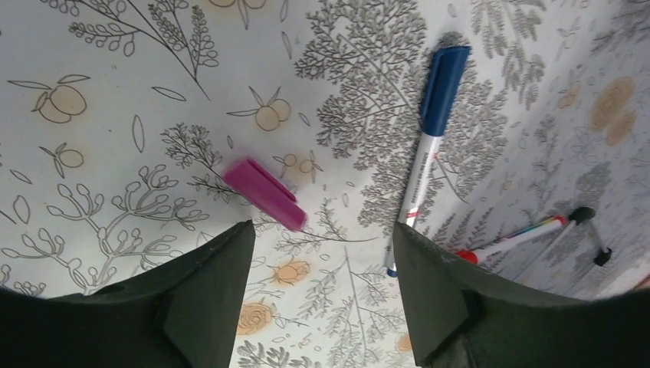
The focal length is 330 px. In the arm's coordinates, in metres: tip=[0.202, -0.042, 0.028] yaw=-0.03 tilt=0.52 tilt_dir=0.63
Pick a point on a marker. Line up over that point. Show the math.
Marker: pixel (450, 57)
Where the gripper would land: (305, 205)
Error right in the picture ≈ 0.066 m
Error up in the picture ≈ 0.067 m
Picture right, in the arm's axes = (cos(yaw), sin(yaw)) = (cos(-0.03), sin(-0.03)) = (1.000, -0.030)
Picture up, in the arm's axes = (-sin(yaw), cos(yaw)) = (0.030, 1.000)
Move = error right × picture right + error up × picture up = 0.066 × (1.000, -0.030) + 0.067 × (0.030, 1.000) = (0.068, 0.065) m
Goal = tip + move = (0.202, -0.042) + (0.068, 0.065) = (0.270, 0.023) m
Length of the move = √(0.068² + 0.065²) = 0.094 m
Lined up already (within 0.02 m)? 0.094 ≥ 0.02, so no
